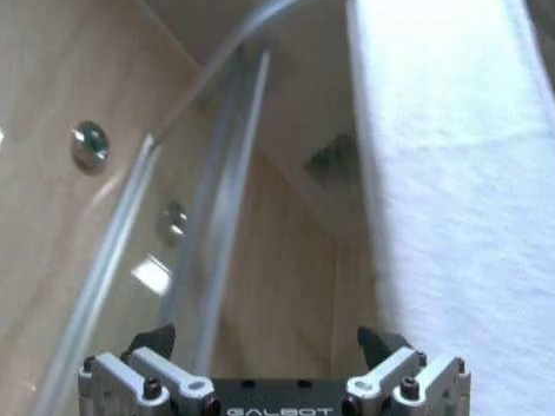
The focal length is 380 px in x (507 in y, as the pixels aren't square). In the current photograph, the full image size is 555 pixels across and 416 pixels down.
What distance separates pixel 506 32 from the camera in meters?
0.478

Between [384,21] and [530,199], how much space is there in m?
0.290

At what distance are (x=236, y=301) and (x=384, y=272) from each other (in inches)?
34.22

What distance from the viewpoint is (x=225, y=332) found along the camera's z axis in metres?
1.090

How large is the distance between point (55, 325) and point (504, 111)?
32.24 inches

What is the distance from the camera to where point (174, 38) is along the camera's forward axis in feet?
4.157

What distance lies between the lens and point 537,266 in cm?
32.6

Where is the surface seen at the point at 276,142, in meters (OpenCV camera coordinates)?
(-0.007, -0.186, 1.441)

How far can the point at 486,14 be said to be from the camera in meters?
0.508

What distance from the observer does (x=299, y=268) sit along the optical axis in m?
1.445

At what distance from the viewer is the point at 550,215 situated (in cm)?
34.3

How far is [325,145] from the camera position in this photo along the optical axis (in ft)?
4.638

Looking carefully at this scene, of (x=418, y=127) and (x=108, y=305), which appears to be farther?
(x=108, y=305)

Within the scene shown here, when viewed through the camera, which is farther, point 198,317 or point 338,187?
point 338,187

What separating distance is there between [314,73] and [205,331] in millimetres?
924

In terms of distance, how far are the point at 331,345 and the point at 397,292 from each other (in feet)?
3.792

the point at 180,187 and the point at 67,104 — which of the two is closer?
the point at 67,104

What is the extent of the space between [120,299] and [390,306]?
67.9 centimetres

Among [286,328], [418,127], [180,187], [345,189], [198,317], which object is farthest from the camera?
[345,189]

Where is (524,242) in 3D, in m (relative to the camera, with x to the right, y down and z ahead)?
(0.206, 0.022, 0.336)

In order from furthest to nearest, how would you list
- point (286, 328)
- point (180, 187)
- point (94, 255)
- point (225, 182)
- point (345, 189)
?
point (345, 189)
point (286, 328)
point (180, 187)
point (94, 255)
point (225, 182)

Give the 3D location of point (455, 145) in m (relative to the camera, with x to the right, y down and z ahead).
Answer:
(0.174, -0.046, 0.391)

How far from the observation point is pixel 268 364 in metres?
1.182
